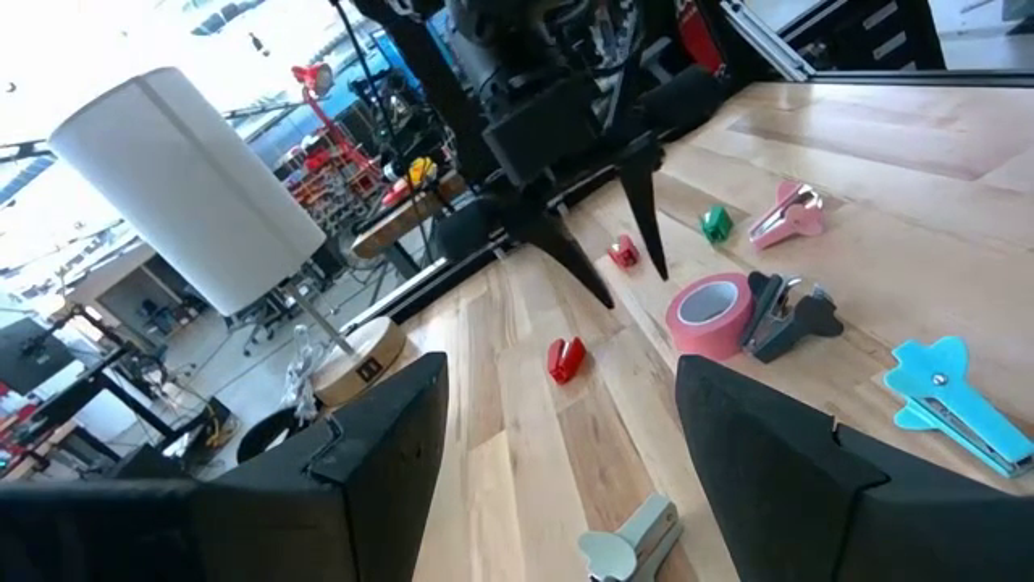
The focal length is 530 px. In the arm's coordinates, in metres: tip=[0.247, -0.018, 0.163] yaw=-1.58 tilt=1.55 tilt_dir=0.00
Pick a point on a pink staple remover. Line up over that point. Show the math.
Pink staple remover: pixel (792, 219)
Where the gripper would land: below the picture
Offset right in the picture ≈ 0.139 m
Offset up in the picture ≈ 0.280 m
Picture right, in the arm's axes = (cos(yaw), sin(yaw)) = (cos(-1.58), sin(-1.58)) = (-0.009, -1.000)
Picture up, in the arm's axes = (-sin(yaw), cos(yaw)) = (1.000, -0.009)
Move = offset right × picture right + offset up × picture up = 0.139 × (-0.009, -1.000) + 0.280 × (1.000, -0.009) = (0.279, -0.142) m
New position = tip + move = (0.247, -0.018) + (0.279, -0.142) = (0.526, -0.160) m
Length of the move = √(0.279² + (-0.142)²) = 0.313 m
Lined up before the move (within 0.02 m)? 0.313 ≥ 0.02, so no
